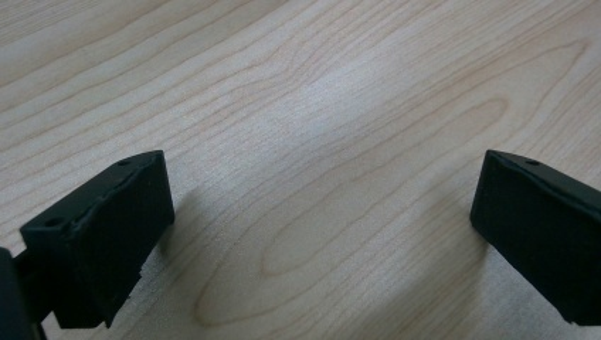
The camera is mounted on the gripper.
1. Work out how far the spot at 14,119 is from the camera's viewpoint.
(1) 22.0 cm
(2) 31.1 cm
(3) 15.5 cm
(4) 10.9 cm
(4)
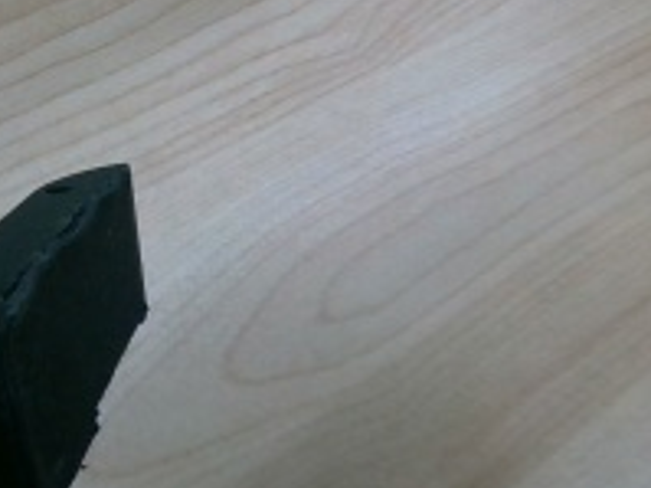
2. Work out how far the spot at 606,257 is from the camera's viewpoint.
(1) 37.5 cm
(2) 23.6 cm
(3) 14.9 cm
(3)
